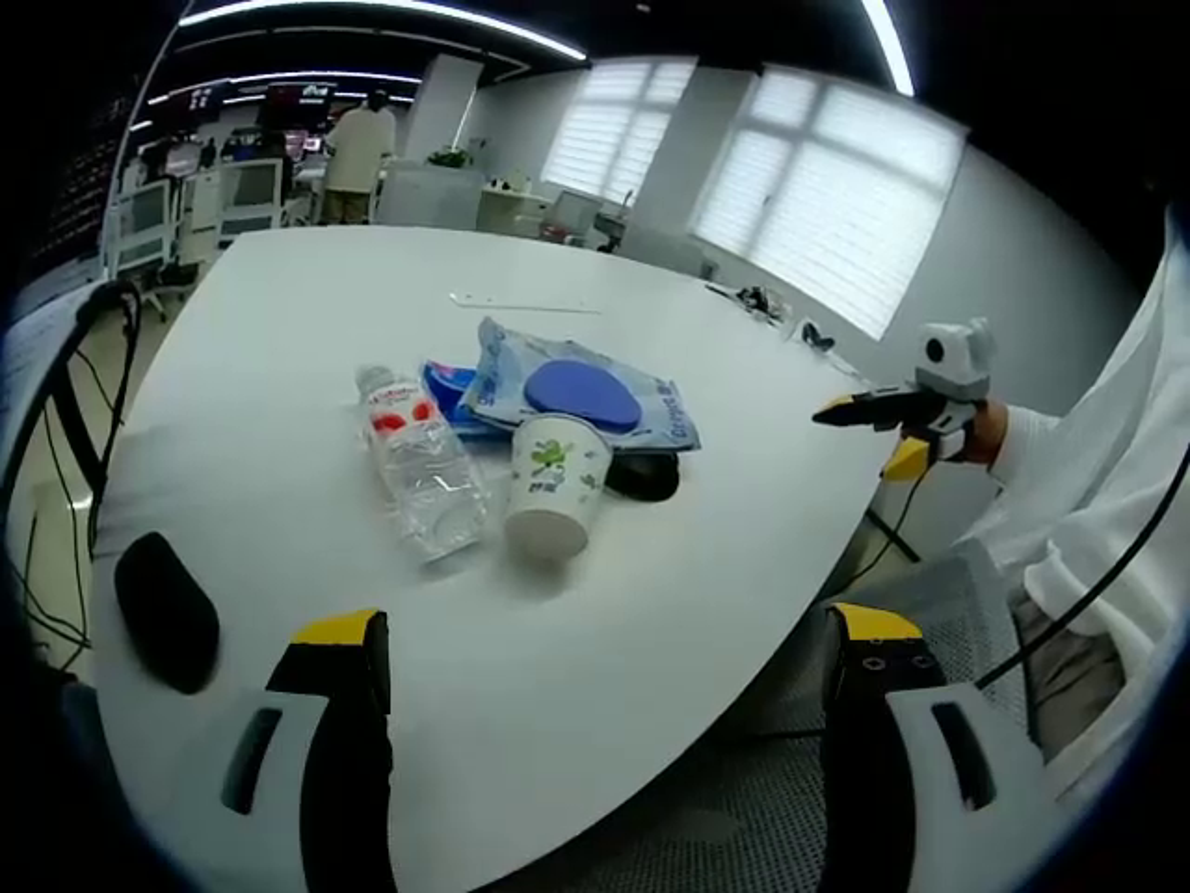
Could you tell me whether the paper cup would fit into a gap 5 inches wide?
1) No
2) Yes
2) Yes

So how long's the paper cup?
1) 2.6 inches
2) 3.9 inches
2) 3.9 inches

Estimate the distance from the camera to the blue-dot wipes packet.
1) 13.5 inches
2) 27.4 inches
3) 6.7 inches
1) 13.5 inches

